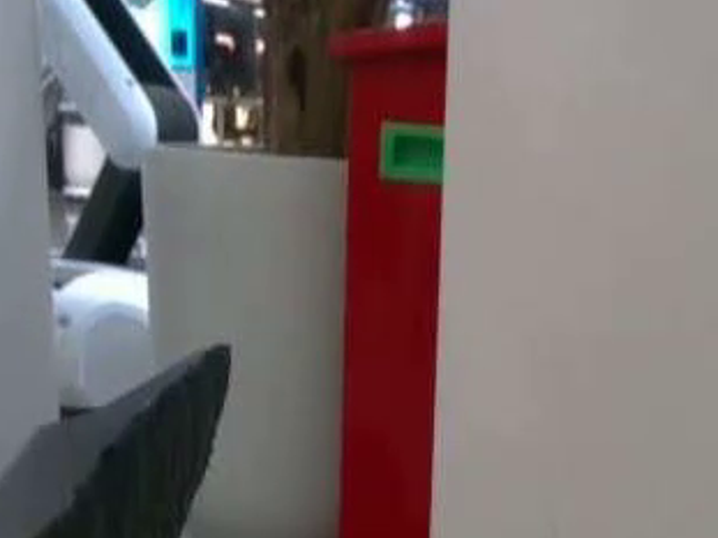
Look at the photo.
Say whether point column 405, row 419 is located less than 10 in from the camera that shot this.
Nope.
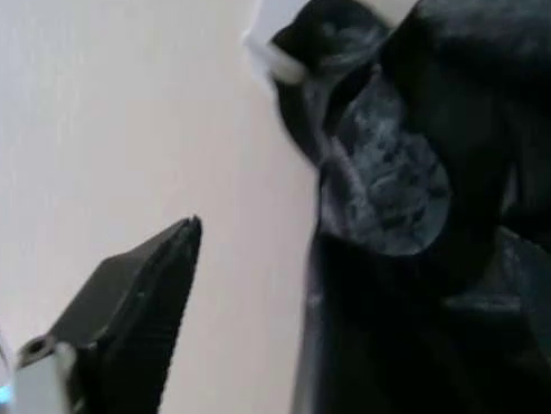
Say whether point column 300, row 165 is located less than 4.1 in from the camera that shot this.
Nope.
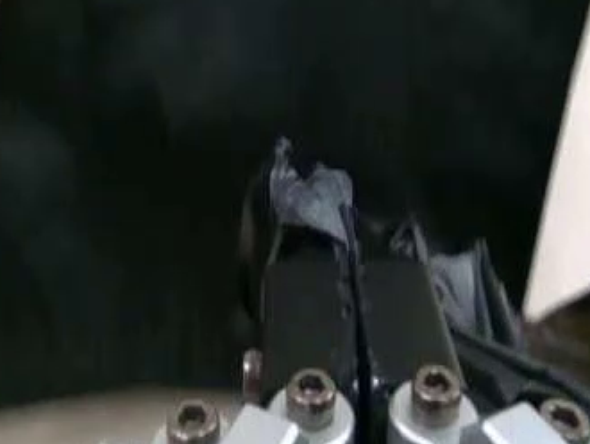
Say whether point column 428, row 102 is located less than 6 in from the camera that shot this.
Nope.
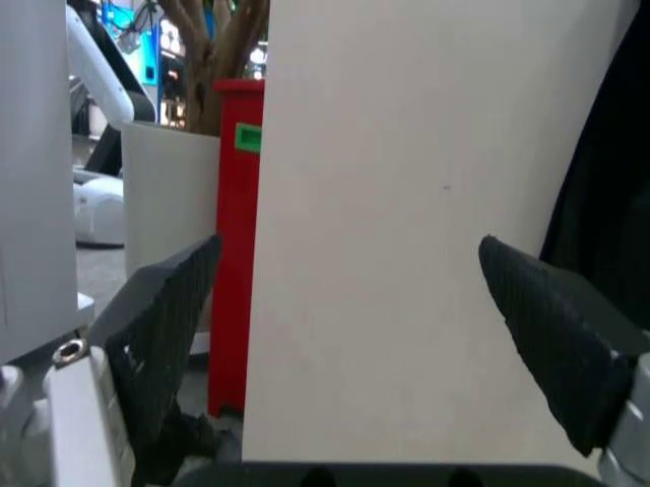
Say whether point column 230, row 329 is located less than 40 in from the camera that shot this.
Yep.
